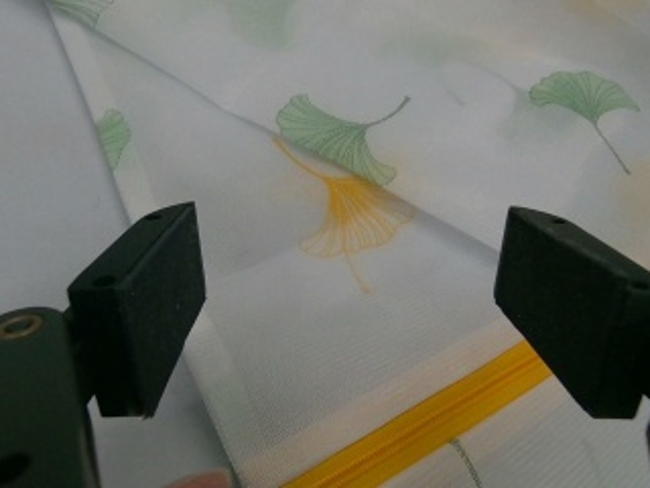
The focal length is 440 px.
what is distance of the surface at (592, 257) to the camera
A. 8 cm
B. 12 cm
A. 8 cm

From where this photo was taken, how far away is the surface at (506, 330)?
A. 14 cm
B. 7 cm
C. 28 cm
A. 14 cm

Is distance camera to the surface at (198, 389) smaller than 20 cm?
A. No
B. Yes
B. Yes

Distance to the surface at (460, 129) exceeds distance to the surface at (492, 403) by how much?
A. 6 cm
B. 4 cm
C. 15 cm
D. 9 cm
A. 6 cm

Along the viewing direction, how far away is the surface at (393, 289)?
A. 28 cm
B. 15 cm
C. 52 cm
B. 15 cm

please estimate depth for the surface at (224, 385)
A. 12 cm
B. 4 cm
C. 7 cm
A. 12 cm

How long would a straight line from the surface at (460, 129) to the surface at (198, 389) be?
A. 30 cm
B. 15 cm
C. 124 cm
D. 61 cm
B. 15 cm

